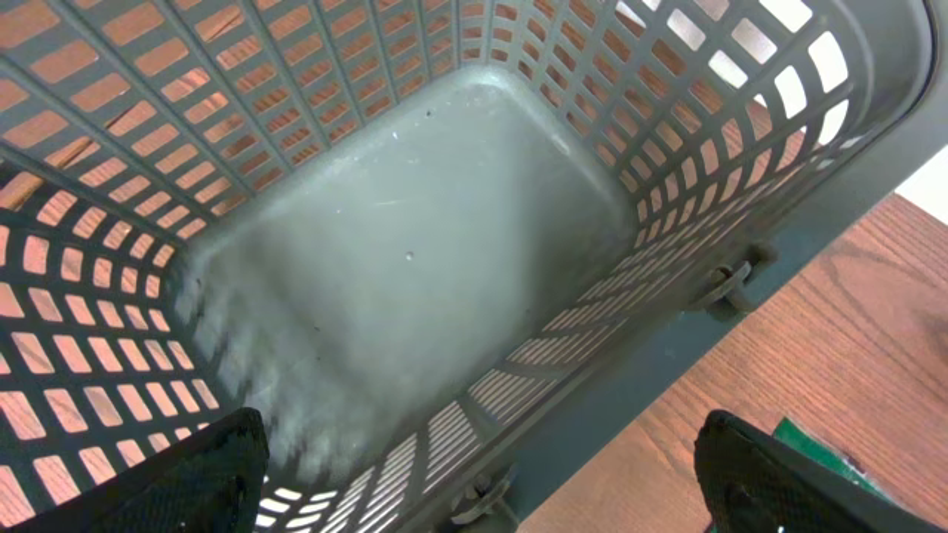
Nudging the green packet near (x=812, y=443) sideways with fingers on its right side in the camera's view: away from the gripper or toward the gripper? Toward the gripper
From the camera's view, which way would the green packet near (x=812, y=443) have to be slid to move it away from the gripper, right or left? Right
